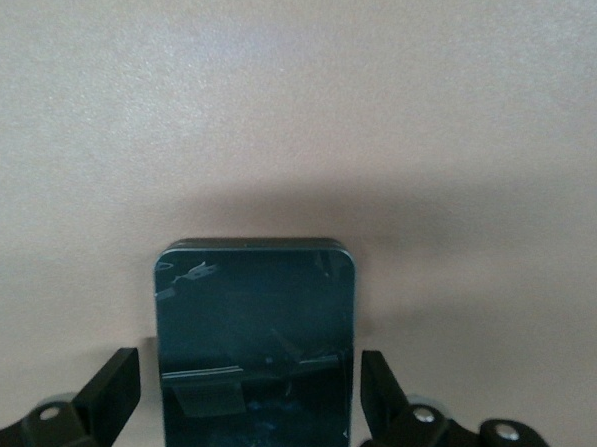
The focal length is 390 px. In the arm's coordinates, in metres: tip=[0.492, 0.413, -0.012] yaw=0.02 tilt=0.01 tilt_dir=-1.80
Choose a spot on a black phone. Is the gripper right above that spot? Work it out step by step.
Black phone: at (255, 348)
Going straight down, the gripper lands at: (254, 360)
Gap right in the image: about 0.002 m
Gap up in the image: about 0.015 m
Image right, in the arm's axes = (cos(yaw), sin(yaw)) = (cos(0.02), sin(0.02)) = (1.000, 0.020)
Image up, in the arm's axes = (-sin(yaw), cos(yaw)) = (-0.020, 1.000)
Move = gap right * image right + gap up * image up = 0.002 * (1.000, 0.020) + 0.015 * (-0.020, 1.000) = (0.002, 0.015) m
Target = tip + move = (0.492, 0.413) + (0.002, 0.015) = (0.494, 0.428) m
Length of the move = sqrt(0.002^2 + 0.015^2) = 0.015 m
Lined up (within 0.02 m)? 0.015 < 0.02, so yes
